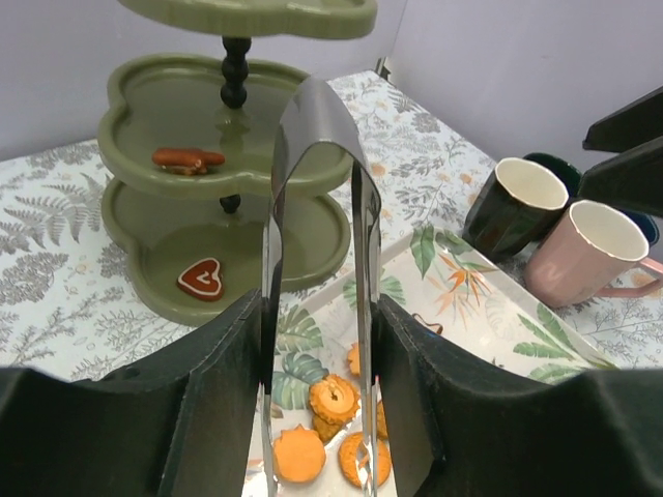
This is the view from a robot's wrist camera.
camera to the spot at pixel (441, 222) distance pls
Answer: 545 mm.
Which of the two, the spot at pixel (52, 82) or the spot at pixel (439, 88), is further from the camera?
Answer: The spot at pixel (439, 88) is the farther one.
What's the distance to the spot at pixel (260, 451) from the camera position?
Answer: Estimated at 324 mm.
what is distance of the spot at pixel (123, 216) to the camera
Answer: I'd estimate 445 mm.
